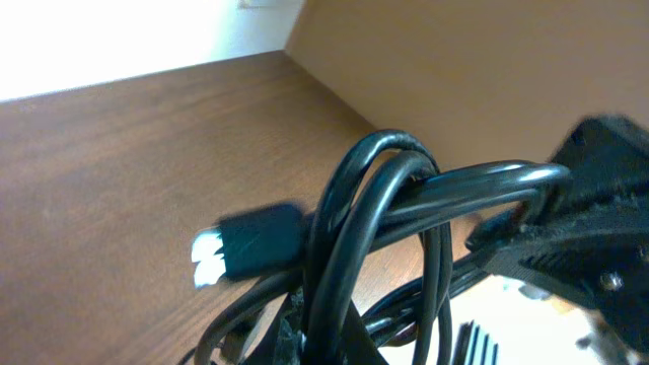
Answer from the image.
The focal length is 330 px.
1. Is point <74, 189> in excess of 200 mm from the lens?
yes
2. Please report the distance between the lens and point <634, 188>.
130 mm
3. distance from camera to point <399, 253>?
620 mm
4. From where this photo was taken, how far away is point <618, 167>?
137 mm
